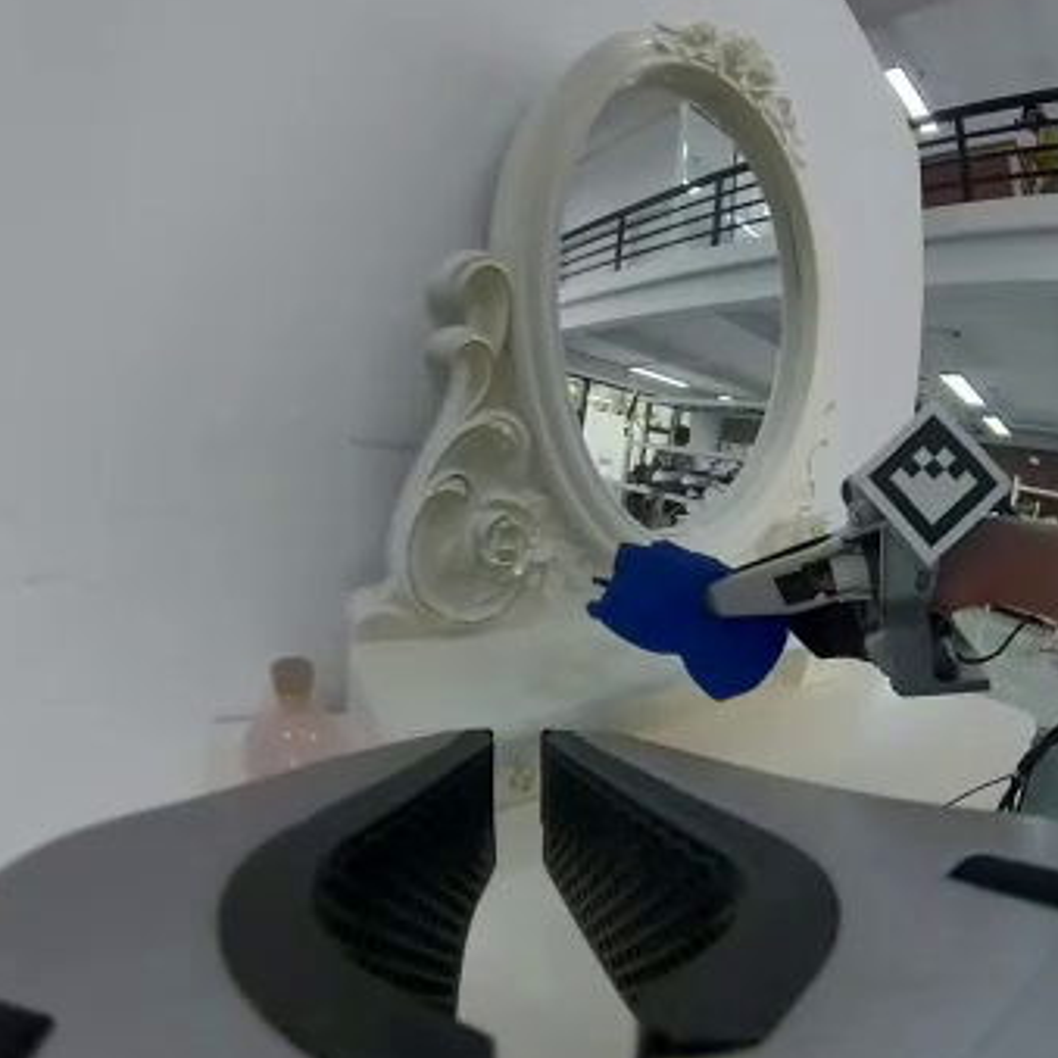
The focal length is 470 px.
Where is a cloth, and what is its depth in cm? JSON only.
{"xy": [672, 616], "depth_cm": 31.6}
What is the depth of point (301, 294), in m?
0.350
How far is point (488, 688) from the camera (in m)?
0.339
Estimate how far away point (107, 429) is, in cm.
29.3
